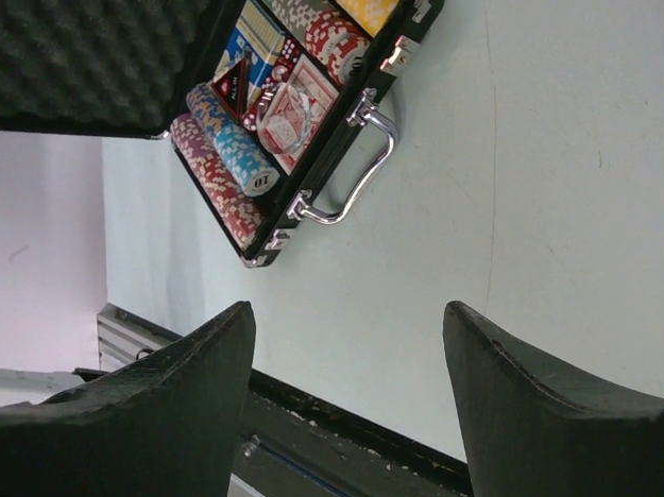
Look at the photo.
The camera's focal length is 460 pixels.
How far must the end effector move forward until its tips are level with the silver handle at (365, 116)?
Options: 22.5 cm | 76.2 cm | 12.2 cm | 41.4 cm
22.5 cm
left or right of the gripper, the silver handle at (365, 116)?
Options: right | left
right
